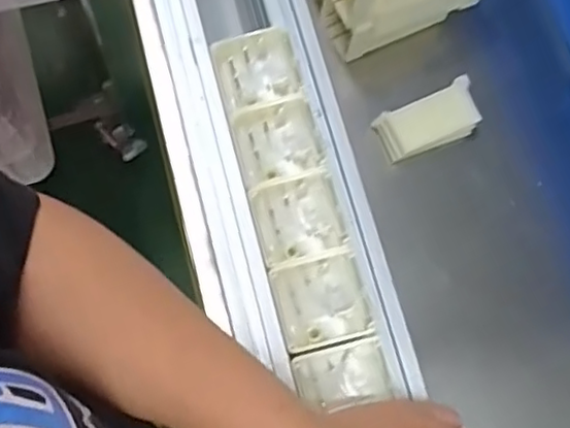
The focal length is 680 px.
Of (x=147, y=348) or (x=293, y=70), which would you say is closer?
(x=147, y=348)

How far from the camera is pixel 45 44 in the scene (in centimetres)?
145.4

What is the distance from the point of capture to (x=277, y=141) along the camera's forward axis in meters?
0.433

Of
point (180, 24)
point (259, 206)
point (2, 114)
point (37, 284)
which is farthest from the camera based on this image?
point (2, 114)

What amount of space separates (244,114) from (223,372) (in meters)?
0.166

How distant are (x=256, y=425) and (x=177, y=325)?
62 millimetres

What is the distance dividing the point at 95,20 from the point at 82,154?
359 mm

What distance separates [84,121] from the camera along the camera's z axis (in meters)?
1.311

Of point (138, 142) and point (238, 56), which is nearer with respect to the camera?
point (238, 56)

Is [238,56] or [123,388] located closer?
[123,388]

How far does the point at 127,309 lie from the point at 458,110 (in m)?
0.343

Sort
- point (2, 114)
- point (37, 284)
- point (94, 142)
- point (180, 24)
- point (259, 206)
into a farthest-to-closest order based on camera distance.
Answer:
point (94, 142)
point (2, 114)
point (180, 24)
point (259, 206)
point (37, 284)

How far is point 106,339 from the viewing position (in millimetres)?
327

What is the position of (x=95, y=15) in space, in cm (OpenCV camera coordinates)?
(-43.3, -45.2, 153.2)

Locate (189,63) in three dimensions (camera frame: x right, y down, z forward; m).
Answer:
(-0.063, -0.099, 0.444)

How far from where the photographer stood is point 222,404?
0.332m

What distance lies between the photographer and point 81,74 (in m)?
1.445

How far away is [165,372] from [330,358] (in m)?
0.103

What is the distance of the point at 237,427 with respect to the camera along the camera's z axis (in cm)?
33.0

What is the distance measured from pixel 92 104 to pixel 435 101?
88.9 centimetres

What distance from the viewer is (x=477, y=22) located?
64.4 cm

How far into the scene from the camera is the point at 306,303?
405 mm

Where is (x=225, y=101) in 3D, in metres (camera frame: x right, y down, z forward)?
(-0.039, -0.073, 0.437)
